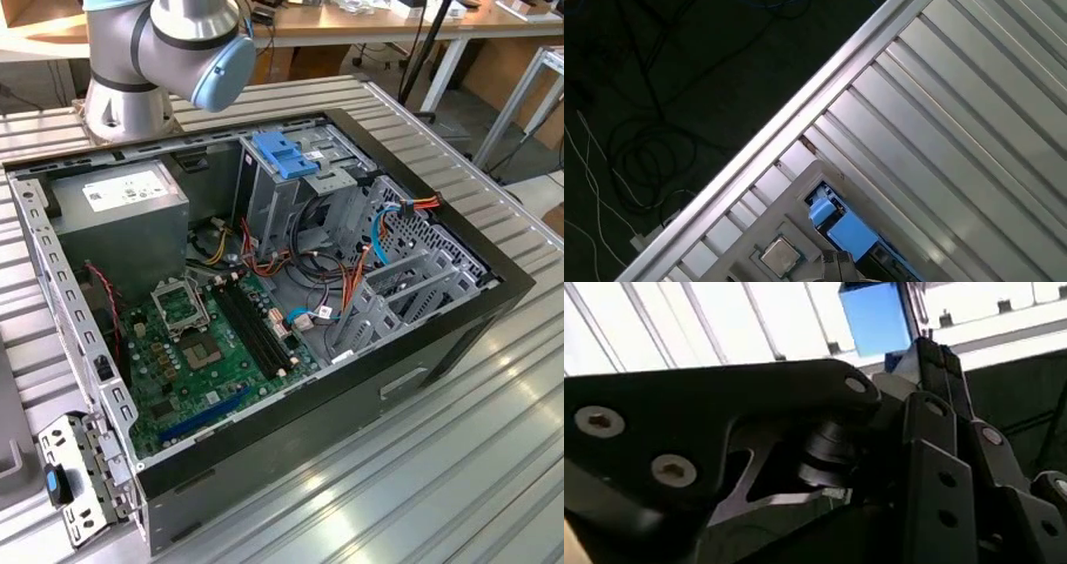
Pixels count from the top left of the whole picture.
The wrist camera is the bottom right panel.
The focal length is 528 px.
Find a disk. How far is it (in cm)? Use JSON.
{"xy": [873, 314], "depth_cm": 18.6}
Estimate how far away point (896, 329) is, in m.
0.188
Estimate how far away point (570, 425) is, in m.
0.070
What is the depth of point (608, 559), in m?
0.068
